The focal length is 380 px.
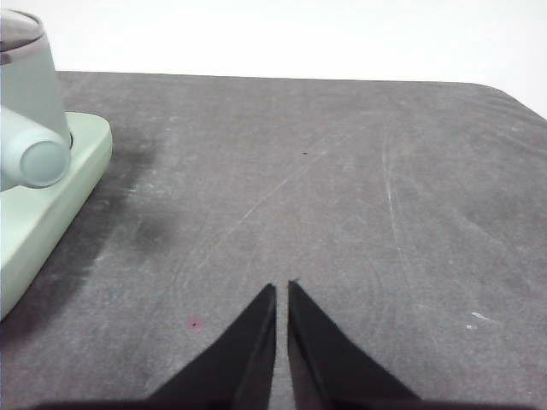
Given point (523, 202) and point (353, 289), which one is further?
point (523, 202)

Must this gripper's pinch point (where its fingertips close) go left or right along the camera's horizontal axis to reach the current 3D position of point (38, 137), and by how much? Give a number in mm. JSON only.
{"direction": "left", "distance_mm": 120}

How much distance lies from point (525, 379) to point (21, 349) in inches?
11.70

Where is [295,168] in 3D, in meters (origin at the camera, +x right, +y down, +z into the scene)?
(0.016, -0.039, 0.421)

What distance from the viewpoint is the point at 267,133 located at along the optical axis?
49.1 centimetres

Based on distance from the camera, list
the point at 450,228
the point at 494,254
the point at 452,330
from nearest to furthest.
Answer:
the point at 452,330 < the point at 494,254 < the point at 450,228

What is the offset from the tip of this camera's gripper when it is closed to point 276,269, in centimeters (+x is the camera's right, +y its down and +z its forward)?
(-0.4, 2.0, 16.9)

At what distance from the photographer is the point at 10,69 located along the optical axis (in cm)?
24.1

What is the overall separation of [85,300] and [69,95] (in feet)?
1.367

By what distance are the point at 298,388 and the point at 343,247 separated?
22.3 centimetres

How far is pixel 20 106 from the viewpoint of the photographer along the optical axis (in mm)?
253

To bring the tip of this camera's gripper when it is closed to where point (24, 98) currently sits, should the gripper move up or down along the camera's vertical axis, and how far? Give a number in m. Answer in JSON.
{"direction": "up", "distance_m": 0.099}

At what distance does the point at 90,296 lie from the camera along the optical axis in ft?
0.854

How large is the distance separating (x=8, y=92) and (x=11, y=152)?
0.085 meters

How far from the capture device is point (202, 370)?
7.4 centimetres

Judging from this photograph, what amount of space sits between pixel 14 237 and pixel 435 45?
2.219 ft

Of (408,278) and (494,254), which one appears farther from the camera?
(494,254)

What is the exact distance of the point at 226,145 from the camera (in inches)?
18.00

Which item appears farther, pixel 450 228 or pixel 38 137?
pixel 450 228

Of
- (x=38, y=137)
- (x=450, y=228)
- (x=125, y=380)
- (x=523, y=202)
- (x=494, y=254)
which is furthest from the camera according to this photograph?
(x=523, y=202)

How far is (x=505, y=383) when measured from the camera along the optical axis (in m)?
0.226

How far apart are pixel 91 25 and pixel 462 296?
26.20 inches

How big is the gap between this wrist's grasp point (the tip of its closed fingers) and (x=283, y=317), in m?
0.140

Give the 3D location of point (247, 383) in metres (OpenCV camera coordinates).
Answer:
(-0.006, 0.035, 0.074)

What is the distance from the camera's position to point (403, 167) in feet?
1.433

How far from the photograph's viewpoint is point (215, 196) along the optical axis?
367 millimetres

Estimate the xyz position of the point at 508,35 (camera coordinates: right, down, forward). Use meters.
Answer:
(0.390, -0.288, 0.660)
